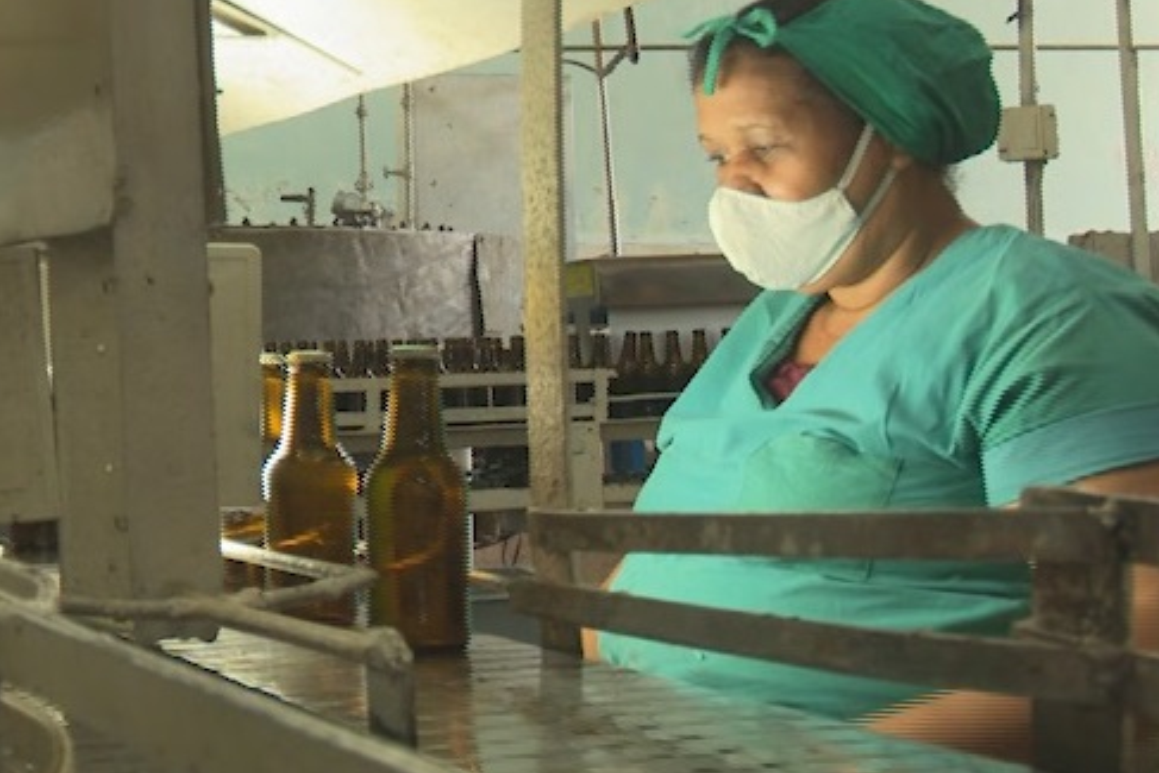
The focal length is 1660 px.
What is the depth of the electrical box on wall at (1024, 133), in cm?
303.3
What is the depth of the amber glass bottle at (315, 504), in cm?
136.6
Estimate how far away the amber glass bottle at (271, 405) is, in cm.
157.6
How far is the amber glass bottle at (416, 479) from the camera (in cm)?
130.6
